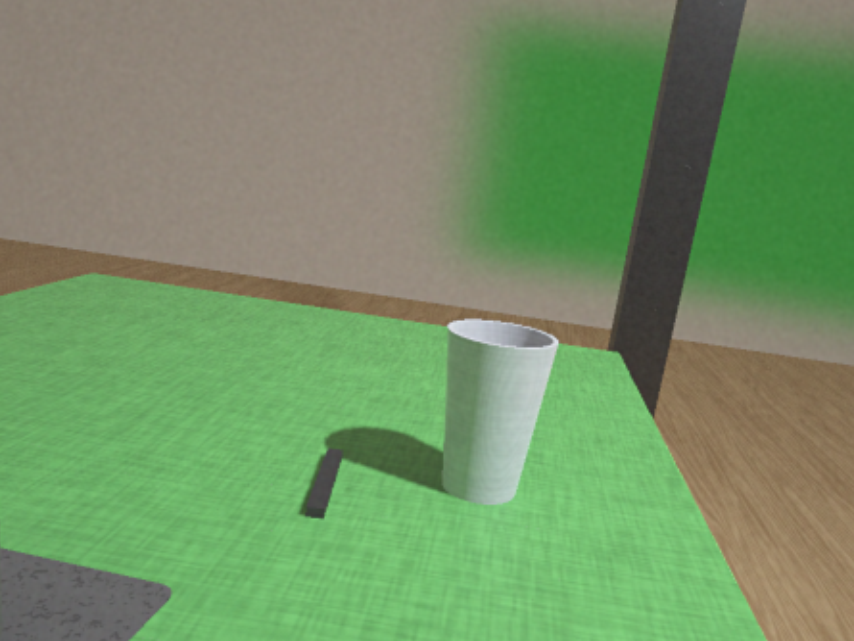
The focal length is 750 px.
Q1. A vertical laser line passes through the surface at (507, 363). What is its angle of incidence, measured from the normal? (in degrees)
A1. 84

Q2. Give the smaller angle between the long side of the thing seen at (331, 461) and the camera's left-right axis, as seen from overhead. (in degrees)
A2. 89

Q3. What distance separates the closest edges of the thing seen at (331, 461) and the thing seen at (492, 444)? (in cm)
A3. 7.0

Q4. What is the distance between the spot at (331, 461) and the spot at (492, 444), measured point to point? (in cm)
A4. 11.3

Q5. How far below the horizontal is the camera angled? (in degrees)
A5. 12

